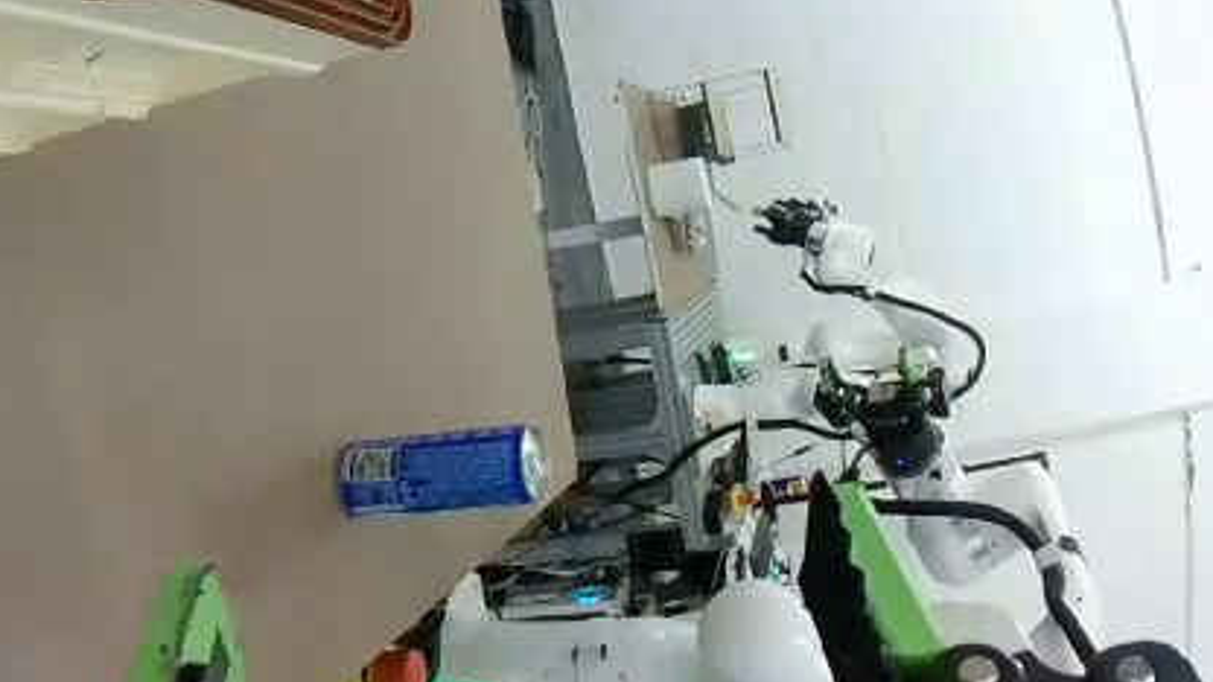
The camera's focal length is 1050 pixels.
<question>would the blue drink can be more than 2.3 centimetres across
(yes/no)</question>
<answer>Yes.</answer>
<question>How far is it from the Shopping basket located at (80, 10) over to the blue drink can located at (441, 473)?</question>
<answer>44.7 centimetres.</answer>
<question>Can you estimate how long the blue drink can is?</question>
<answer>13.9 centimetres.</answer>
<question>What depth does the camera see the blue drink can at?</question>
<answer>65.7 centimetres.</answer>
